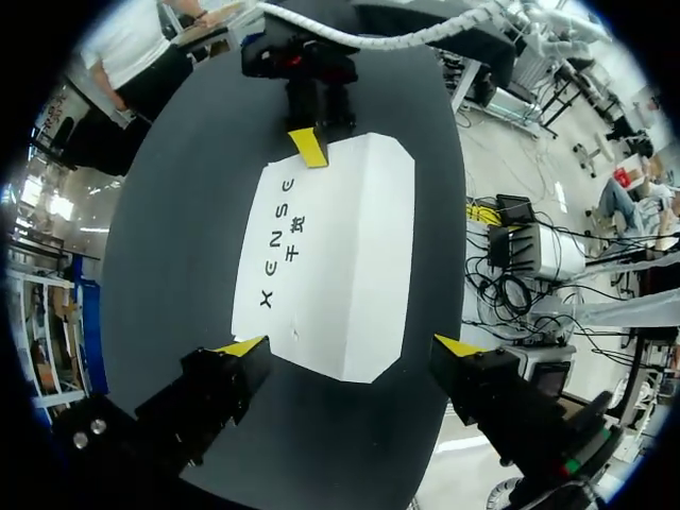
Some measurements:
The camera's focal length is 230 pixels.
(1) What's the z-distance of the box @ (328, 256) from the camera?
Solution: Somewhere near 0.160 m.
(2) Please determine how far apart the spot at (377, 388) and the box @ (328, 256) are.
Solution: Estimated: 0.174 m.
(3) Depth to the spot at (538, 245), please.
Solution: Somewhere near 0.710 m.
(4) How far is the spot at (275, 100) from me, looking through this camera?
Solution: About 0.301 m.
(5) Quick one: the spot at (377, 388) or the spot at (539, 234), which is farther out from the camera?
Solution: the spot at (539, 234)
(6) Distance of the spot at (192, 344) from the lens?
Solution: Roughly 0.243 m from the viewpoint.
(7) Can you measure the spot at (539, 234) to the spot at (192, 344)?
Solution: Around 1.163 m.
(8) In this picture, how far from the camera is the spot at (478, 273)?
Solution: I'd estimate 0.893 m.
